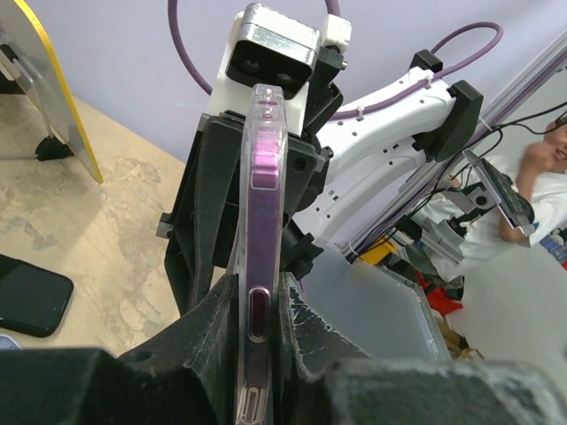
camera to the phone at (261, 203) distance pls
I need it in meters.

0.091 m.

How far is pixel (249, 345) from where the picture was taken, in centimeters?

10.7 cm.

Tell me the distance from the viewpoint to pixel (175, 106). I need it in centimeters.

75.2 cm.

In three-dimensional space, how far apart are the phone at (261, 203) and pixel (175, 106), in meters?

0.723 m.

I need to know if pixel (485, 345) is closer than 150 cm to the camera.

No.

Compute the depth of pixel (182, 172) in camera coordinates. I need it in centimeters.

75.8 cm.

